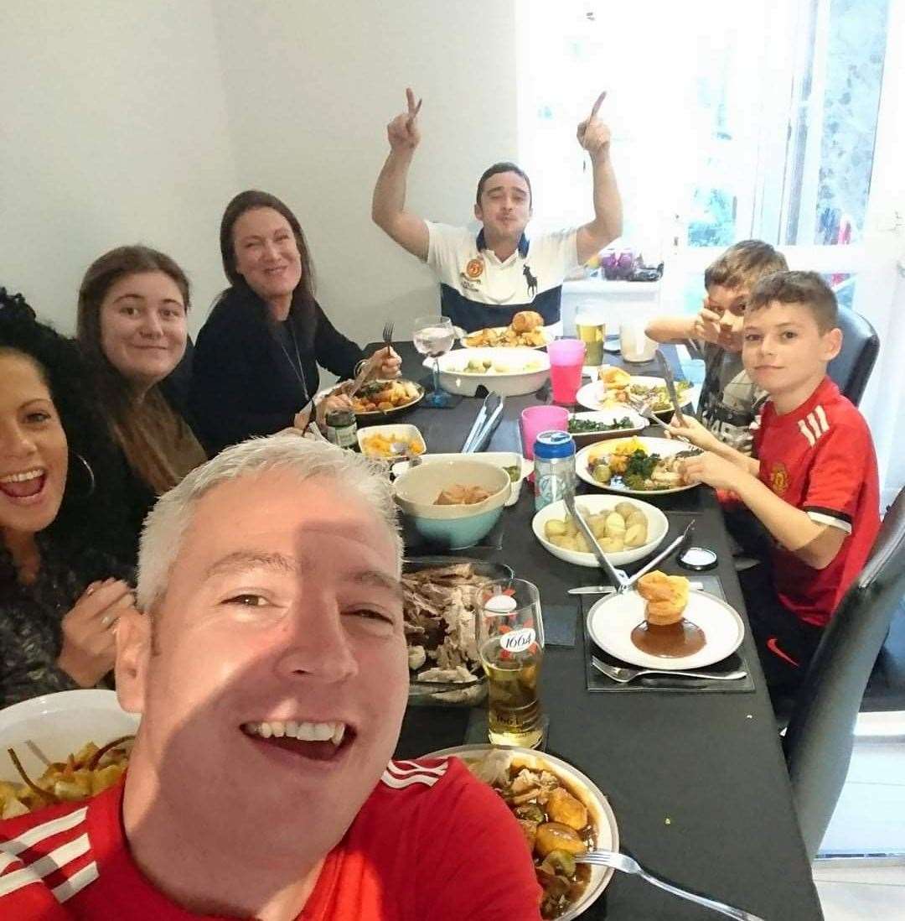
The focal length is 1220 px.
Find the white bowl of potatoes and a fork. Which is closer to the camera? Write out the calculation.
White bowl of potatoes: at (606, 525), depth ≈ 215.7 cm
Fork: at (637, 673), depth ≈ 177.6 cm
Comparison: 177.6 < 215.7
Closer: fork
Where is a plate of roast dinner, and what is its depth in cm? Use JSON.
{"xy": [666, 626], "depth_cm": 186.1}
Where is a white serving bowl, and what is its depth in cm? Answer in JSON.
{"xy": [593, 508], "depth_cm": 225.8}
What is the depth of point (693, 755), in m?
1.640
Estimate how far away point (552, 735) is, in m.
1.695
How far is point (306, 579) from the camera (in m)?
1.396
